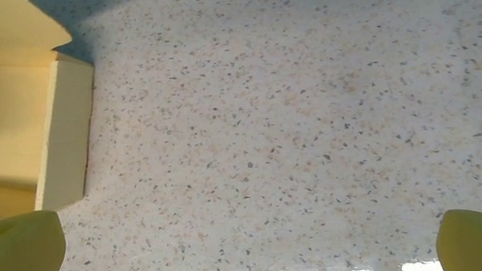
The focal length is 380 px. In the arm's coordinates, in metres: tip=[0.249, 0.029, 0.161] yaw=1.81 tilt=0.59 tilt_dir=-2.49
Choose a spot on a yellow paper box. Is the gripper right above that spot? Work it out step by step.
Yellow paper box: pixel (13, 98)
Spot straight below the gripper: (310, 159)
Offset right in the picture ≈ -0.236 m
Offset up in the picture ≈ 0.044 m
Picture right, in the arm's axes = (cos(yaw), sin(yaw)) = (cos(1.81), sin(1.81)) = (-0.237, 0.972)
Picture up, in the arm's axes = (-sin(yaw), cos(yaw)) = (-0.972, -0.237)
Move = offset right · picture right + offset up · picture up = -0.236 · (-0.237, 0.972) + 0.044 · (-0.972, -0.237) = (0.013, -0.240) m
Goal = tip + move = (0.249, 0.029) + (0.013, -0.240) = (0.262, -0.211) m
Distance to move = √(0.013² + (-0.240)²) = 0.240 m
Lined up (within 0.02 m)? 0.240 ≥ 0.02, so no
